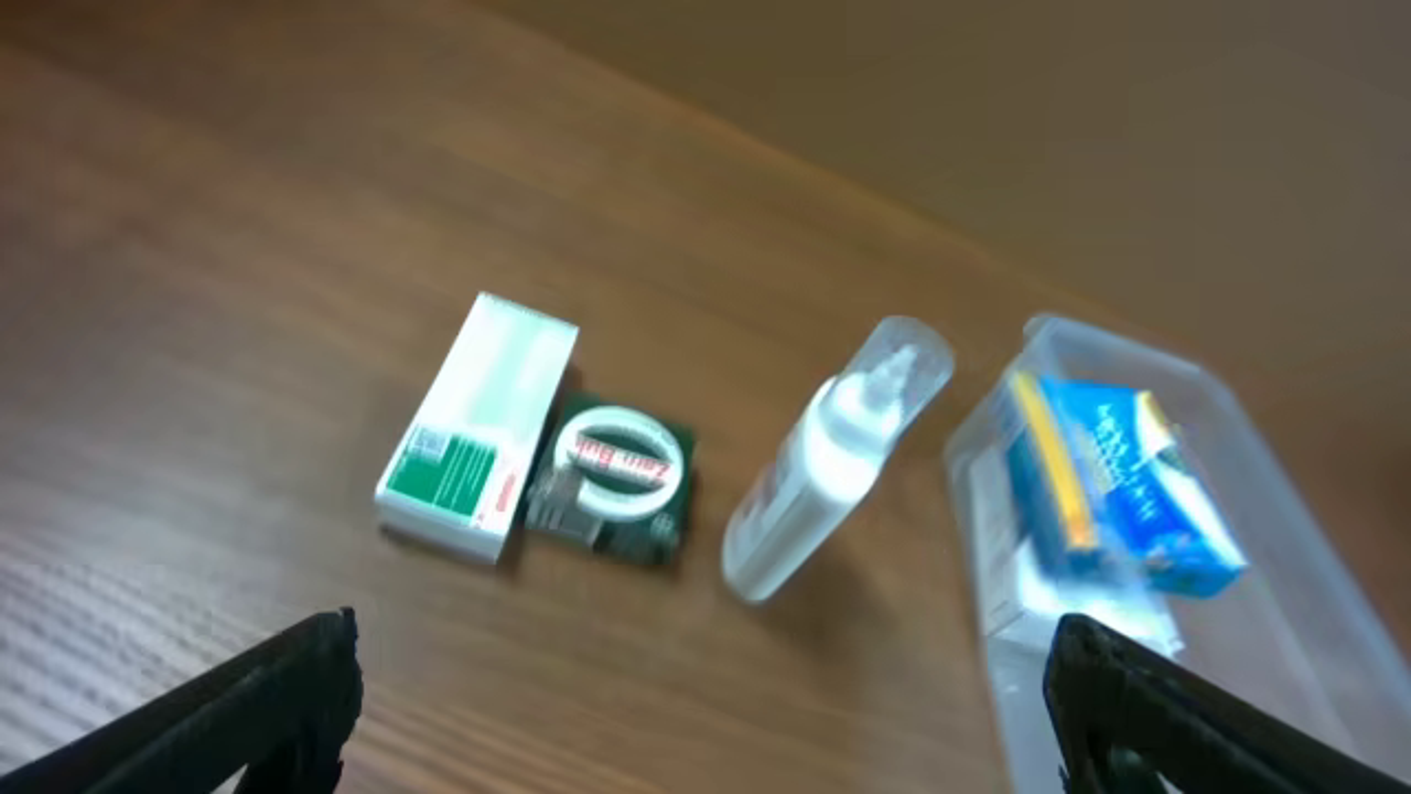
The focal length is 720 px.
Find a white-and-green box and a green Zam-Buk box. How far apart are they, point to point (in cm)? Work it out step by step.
White-and-green box: pixel (457, 470), depth ≈ 27.9 cm
Green Zam-Buk box: pixel (609, 492), depth ≈ 30.0 cm
Gap across the image ≈ 5.8 cm
Depth gap = 30.0 − 27.9 = 2.1 cm
Straight-line distance = √(gap across the image² + depth gap²) = √(5.8² + 2.1²) = 6.2 cm
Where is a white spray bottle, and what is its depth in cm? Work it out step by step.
Pixel: (869, 400)
Edge pixels: (791, 431), (870, 488)
Size in the image = √((870 − 791)² + (488 − 431)²) = 97 px
Actual size ≈ 3.5 cm
Depth = focal length × actual size / size in the image = 720 × 3.5 / 97 = 26.0 cm
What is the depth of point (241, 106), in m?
0.409
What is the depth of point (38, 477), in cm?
25.1
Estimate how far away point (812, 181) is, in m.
0.584
